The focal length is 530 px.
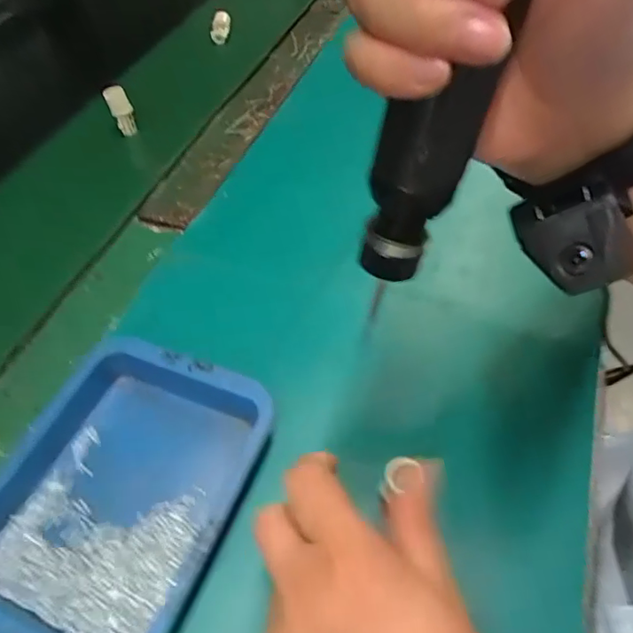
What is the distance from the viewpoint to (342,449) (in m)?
0.346

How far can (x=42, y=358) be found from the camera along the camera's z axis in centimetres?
34.9

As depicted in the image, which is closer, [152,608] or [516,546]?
[152,608]

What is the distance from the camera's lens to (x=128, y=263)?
1.310ft

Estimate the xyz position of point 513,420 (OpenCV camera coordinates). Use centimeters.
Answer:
(11.9, 6.3, 32.2)

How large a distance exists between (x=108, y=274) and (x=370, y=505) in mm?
247

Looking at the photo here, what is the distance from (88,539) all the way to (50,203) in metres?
0.284

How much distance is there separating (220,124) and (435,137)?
14.69 inches

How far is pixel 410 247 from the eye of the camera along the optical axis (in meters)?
0.195

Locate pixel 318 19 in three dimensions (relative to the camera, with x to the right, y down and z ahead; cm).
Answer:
(0.3, -34.7, 62.2)

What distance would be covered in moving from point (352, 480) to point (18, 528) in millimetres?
188

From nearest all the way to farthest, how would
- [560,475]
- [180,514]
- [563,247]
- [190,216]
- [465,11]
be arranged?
[465,11] < [563,247] < [180,514] < [560,475] < [190,216]

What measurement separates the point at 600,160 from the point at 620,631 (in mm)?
192

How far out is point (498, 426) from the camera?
324mm

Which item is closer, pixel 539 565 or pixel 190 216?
pixel 539 565

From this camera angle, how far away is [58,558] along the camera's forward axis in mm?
265

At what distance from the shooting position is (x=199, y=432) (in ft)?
1.013

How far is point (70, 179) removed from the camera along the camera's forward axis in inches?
17.95

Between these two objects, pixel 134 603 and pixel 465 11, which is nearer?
pixel 465 11

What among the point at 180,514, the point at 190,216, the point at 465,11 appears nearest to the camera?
the point at 465,11

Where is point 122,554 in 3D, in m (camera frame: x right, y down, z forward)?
(-0.097, 0.119, 0.267)

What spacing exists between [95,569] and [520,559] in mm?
226

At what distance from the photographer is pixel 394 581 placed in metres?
0.188
